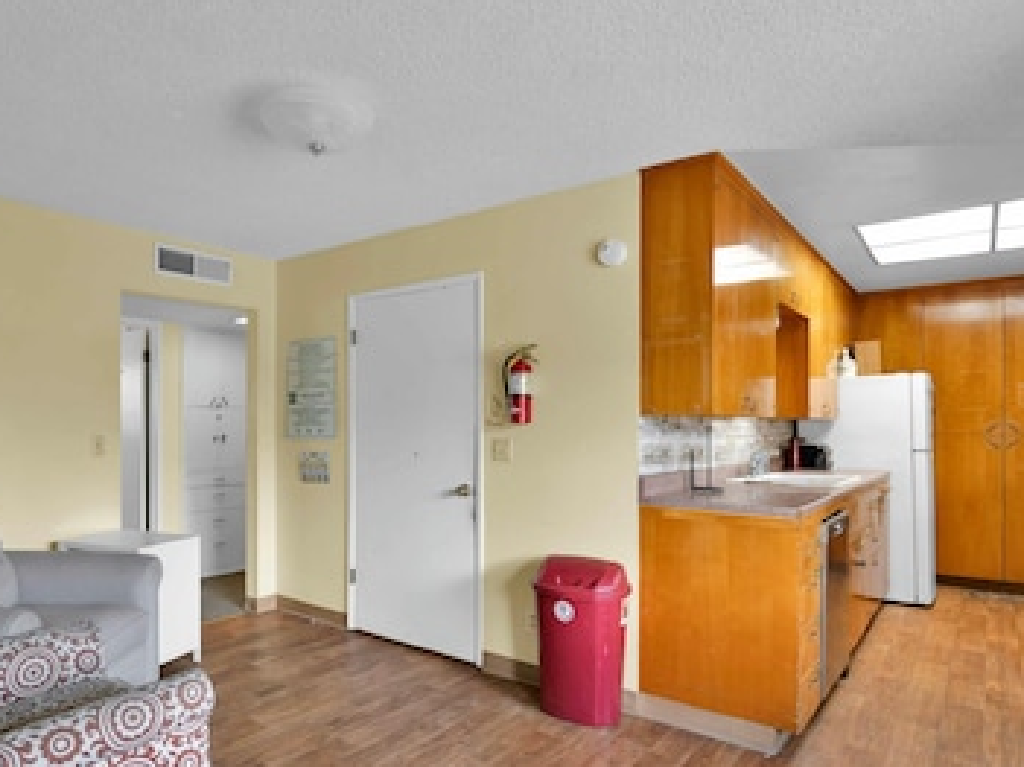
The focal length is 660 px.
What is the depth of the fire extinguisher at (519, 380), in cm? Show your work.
Endpoints: (519, 347), (519, 425)
Real size ≈ 36.5 cm
Apparent size = 425 - 347 = 78 px
Depth = focal length × real size / apparent size = 660 × 36.5 / 78 = 308.8 cm
